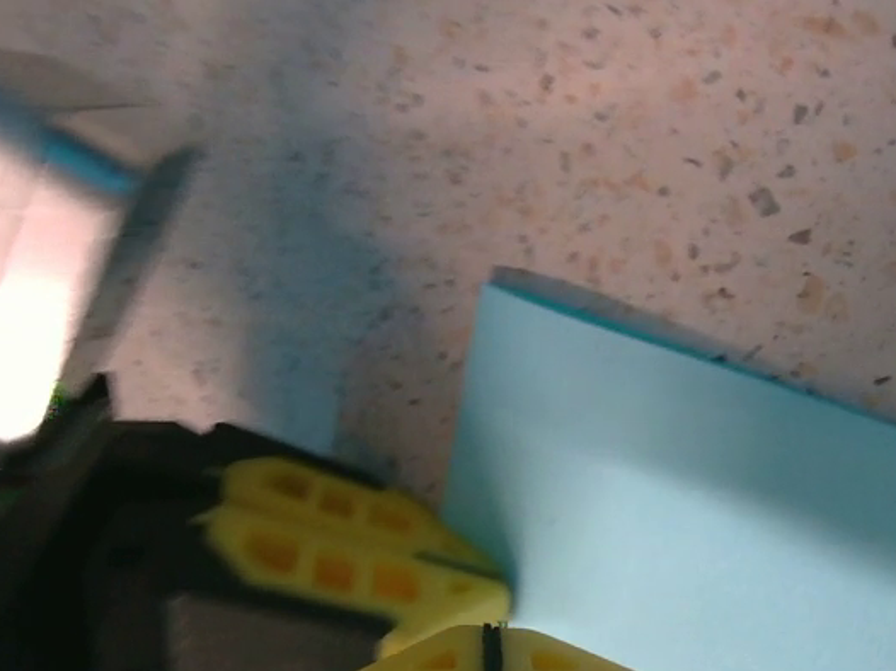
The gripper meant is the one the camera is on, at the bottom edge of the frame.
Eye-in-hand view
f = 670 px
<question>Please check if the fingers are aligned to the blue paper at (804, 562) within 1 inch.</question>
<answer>no</answer>
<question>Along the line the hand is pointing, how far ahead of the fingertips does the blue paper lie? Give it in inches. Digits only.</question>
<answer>0.7</answer>
